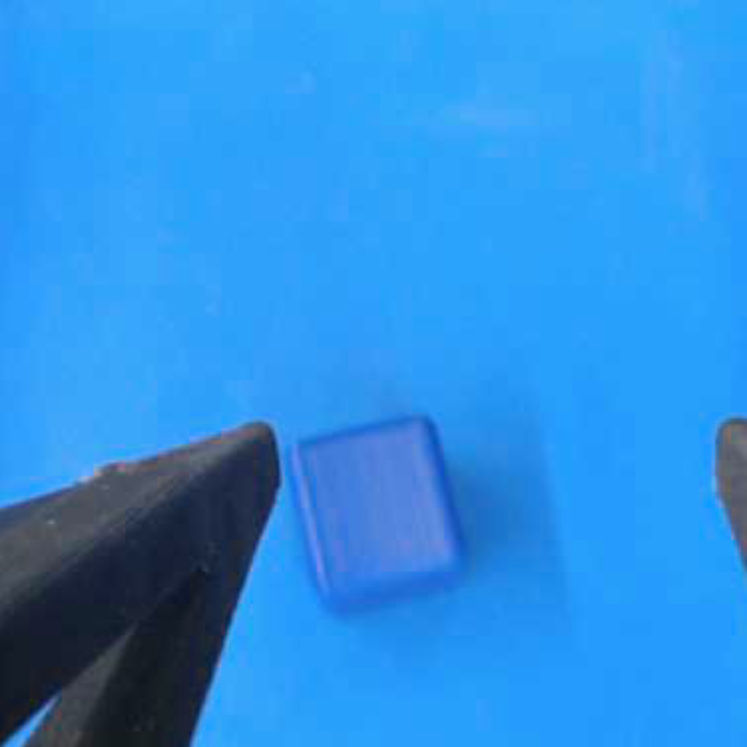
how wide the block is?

3.8 cm.

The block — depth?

32.3 cm.

